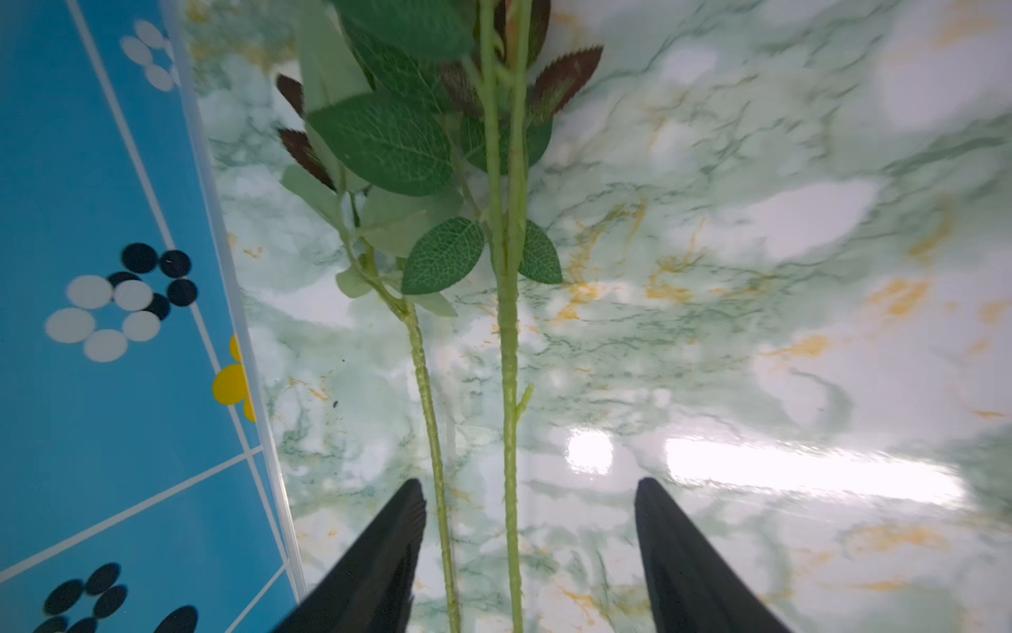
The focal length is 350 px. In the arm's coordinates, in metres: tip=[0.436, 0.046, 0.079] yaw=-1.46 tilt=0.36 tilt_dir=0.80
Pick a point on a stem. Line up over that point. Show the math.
Stem: pixel (412, 315)
Going straight down, the gripper lands at: (558, 384)
Error right in the image ≈ -0.064 m
Error up in the image ≈ 0.031 m
Image right, in the arm's axes = (cos(yaw), sin(yaw)) = (cos(-1.46), sin(-1.46)) = (0.111, -0.994)
Image up, in the arm's axes = (-sin(yaw), cos(yaw)) = (0.994, 0.111)
Move = error right * image right + error up * image up = -0.064 * (0.111, -0.994) + 0.031 * (0.994, 0.111) = (0.024, 0.067) m
New position = tip + move = (0.436, 0.046) + (0.024, 0.067) = (0.460, 0.113) m
Length of the move = sqrt(0.024^2 + 0.067^2) = 0.071 m
Already lined up (within 0.02 m)? 0.071 >= 0.02, so no
